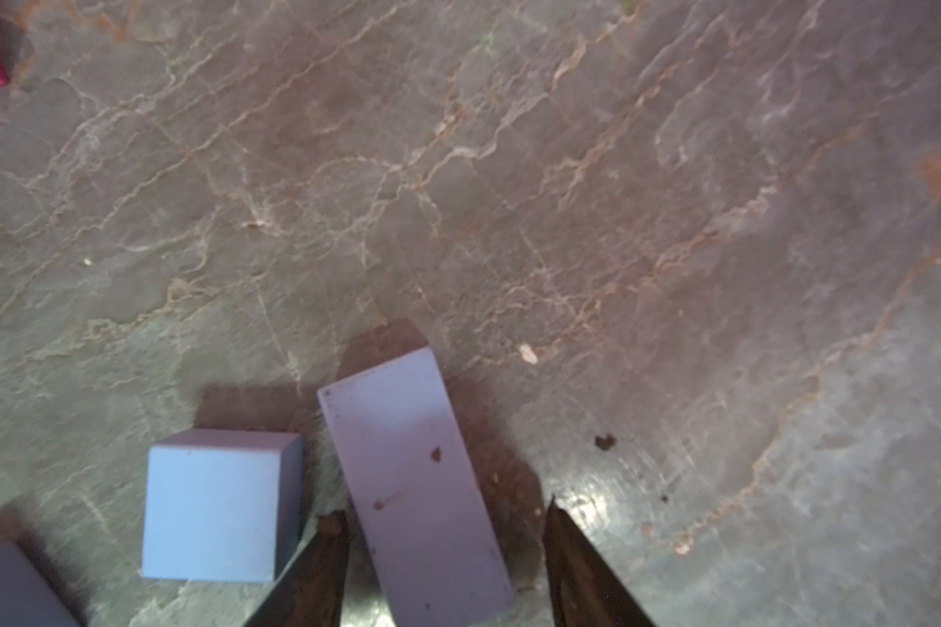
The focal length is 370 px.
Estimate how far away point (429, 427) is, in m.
0.087
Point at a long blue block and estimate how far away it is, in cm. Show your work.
Pixel: (389, 412)
Endpoints: (358, 517), (475, 478)
Span in pixels = sqrt((475 - 358)**2 + (517 - 478)**2) = 123 px
Real span ~ 2.8 cm
Depth = focal length * real span / span in pixels = 370 * 2.8 / 123 = 8.4 cm
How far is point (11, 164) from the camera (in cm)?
10.1
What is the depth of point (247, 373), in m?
0.100
